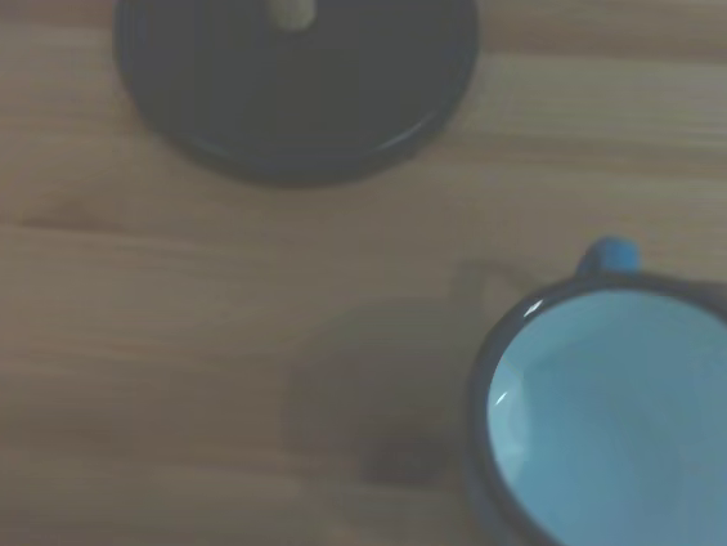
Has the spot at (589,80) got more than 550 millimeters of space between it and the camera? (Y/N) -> N
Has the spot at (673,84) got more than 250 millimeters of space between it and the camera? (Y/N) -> Y
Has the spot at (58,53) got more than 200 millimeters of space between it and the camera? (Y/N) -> Y
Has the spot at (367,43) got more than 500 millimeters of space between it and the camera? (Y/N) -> N
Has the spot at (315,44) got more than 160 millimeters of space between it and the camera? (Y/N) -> Y
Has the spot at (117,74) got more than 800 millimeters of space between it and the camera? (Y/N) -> N
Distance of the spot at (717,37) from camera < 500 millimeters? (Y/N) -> Y
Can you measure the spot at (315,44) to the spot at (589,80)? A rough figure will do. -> 117 millimeters
